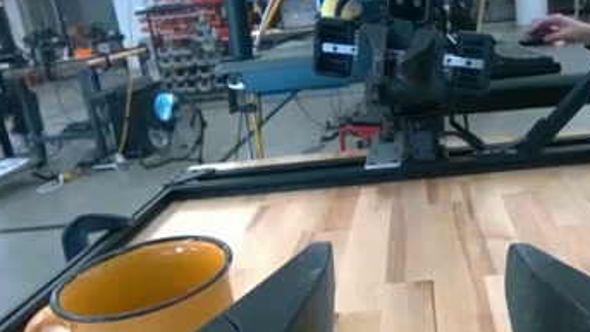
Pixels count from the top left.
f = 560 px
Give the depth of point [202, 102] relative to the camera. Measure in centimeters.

Estimated at 389.9 centimeters.

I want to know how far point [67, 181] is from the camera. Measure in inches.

I'd estimate 130.5 inches.

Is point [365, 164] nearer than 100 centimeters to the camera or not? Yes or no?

yes

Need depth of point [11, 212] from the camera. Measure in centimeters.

Somewhere near 302.2 centimeters.

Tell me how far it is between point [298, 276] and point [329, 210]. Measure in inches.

16.8 inches or so.

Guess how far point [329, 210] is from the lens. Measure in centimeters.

About 51.4 centimeters.

